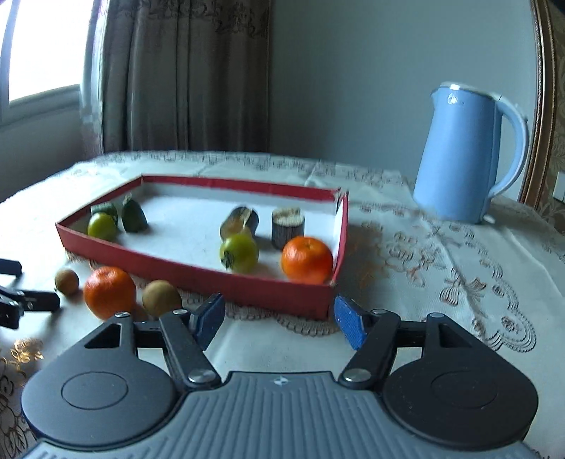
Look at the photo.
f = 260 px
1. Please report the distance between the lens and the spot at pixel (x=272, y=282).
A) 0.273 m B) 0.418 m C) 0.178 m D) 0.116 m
C)
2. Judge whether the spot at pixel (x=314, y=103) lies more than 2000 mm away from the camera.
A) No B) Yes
A)
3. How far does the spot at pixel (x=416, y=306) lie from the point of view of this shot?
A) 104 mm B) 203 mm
B)
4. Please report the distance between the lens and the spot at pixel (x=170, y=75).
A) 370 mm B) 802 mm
B)
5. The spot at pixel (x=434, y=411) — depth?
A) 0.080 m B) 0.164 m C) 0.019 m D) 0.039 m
D)
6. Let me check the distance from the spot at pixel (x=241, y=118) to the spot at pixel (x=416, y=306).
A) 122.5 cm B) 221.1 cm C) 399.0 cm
A)
